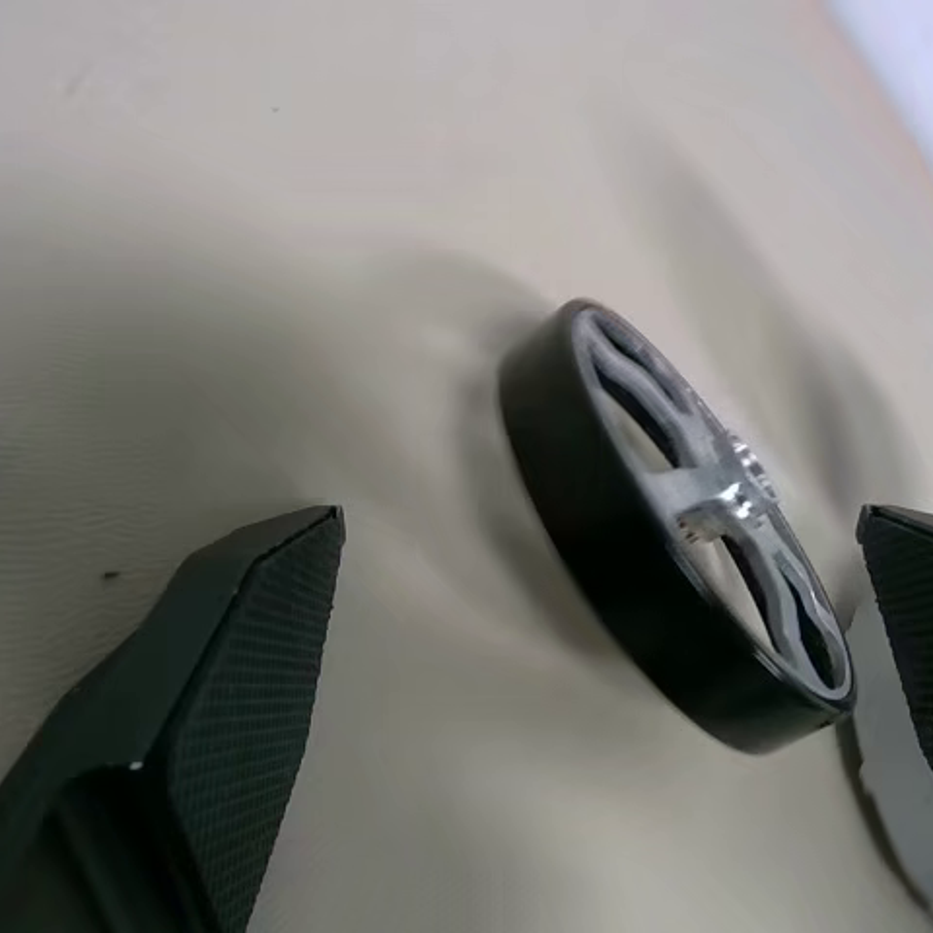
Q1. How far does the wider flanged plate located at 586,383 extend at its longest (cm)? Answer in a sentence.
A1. Measured end to end, the wider flanged plate located at 586,383 is approximately 7.9 centimetres.

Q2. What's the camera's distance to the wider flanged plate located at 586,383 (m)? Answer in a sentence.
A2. The wider flanged plate located at 586,383 lies at roughly 0.119 metres from the camera.

